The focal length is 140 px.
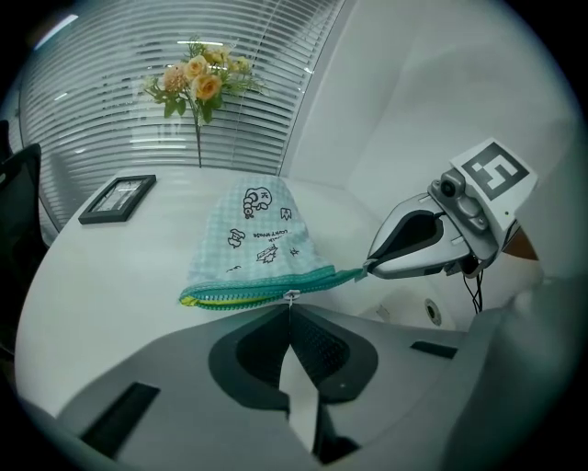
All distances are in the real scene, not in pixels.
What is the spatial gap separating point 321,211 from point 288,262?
232 millimetres

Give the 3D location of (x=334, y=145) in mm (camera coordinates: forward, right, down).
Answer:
(425, 144, -317)

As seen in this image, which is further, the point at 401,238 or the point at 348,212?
the point at 348,212

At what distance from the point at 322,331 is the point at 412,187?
479 millimetres

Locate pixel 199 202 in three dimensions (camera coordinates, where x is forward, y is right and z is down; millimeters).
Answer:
(229, -178, -63)

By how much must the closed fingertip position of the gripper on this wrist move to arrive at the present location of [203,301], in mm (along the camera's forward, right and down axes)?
(-4, -90, 6)

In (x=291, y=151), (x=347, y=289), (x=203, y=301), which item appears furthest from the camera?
(x=291, y=151)

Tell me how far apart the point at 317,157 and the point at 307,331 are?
49.9 centimetres

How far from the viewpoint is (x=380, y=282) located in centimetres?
22.1

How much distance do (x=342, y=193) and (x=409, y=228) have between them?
413 mm

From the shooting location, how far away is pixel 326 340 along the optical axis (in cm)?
6.6

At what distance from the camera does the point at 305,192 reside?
39.6 cm

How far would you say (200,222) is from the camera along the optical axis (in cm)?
19.8

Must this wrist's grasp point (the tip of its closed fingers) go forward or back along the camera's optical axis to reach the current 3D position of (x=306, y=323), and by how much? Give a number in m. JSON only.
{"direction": "back", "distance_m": 0.026}

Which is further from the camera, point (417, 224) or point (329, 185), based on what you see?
point (329, 185)

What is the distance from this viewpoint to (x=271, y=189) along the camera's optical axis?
18.1 cm

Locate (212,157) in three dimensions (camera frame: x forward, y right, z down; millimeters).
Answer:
(354, -247, -239)

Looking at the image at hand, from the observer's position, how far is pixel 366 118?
36.7cm

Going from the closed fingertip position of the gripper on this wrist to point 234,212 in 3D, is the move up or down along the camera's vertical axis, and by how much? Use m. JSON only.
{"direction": "up", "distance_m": 0.084}

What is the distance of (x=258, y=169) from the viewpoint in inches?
17.15

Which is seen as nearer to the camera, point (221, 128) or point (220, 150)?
point (221, 128)

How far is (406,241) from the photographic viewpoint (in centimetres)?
14.5

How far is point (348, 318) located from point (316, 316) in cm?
2.1

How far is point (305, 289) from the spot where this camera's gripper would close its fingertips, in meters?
0.016

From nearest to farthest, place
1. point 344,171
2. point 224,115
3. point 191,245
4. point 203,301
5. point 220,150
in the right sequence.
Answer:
point 203,301, point 191,245, point 224,115, point 220,150, point 344,171

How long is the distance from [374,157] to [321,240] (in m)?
0.432

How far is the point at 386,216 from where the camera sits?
16.75 inches
